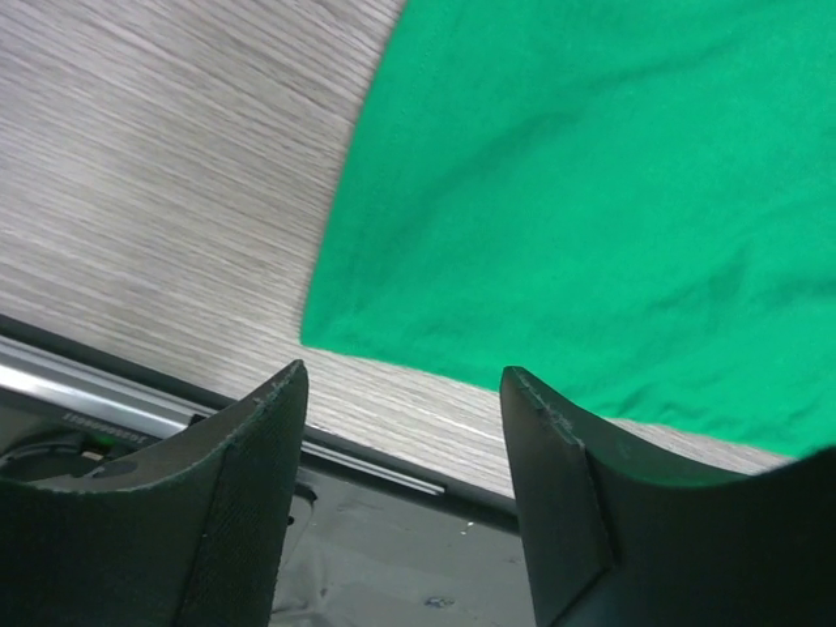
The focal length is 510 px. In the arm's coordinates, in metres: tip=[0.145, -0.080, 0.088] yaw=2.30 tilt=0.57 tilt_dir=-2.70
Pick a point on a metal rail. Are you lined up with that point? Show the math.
Metal rail: pixel (106, 379)
Spot straight below the gripper: (377, 299)
Error right in the image ≈ -0.117 m
Error up in the image ≈ -0.032 m
Image right, in the arm's axes = (cos(yaw), sin(yaw)) = (cos(2.30), sin(2.30)) = (-0.666, 0.746)
Image up, in the arm's axes = (-sin(yaw), cos(yaw)) = (-0.746, -0.666)
Move = error right × image right + error up × image up = -0.117 × (-0.666, 0.746) + (-0.032) × (-0.746, -0.666) = (0.102, -0.066) m
Target = tip + move = (0.145, -0.080) + (0.102, -0.066) = (0.247, -0.146) m
Length of the move = √(0.102² + (-0.066)²) = 0.121 m
Lined up (within 0.02 m)? 0.121 ≥ 0.02, so no
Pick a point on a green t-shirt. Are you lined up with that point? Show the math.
Green t-shirt: pixel (588, 196)
Spot straight below the gripper: (377, 299)
Error right in the image ≈ 0.093 m
Error up in the image ≈ 0.042 m
Image right, in the arm's axes = (cos(yaw), sin(yaw)) = (cos(2.30), sin(2.30)) = (-0.666, 0.746)
Image up, in the arm's axes = (-sin(yaw), cos(yaw)) = (-0.746, -0.666)
Move = error right × image right + error up × image up = 0.093 × (-0.666, 0.746) + 0.042 × (-0.746, -0.666) = (-0.093, 0.041) m
Target = tip + move = (0.145, -0.080) + (-0.093, 0.041) = (0.052, -0.039) m
Length of the move = √((-0.093)² + 0.041²) = 0.102 m
Lined up (within 0.02 m)? 0.102 ≥ 0.02, so no
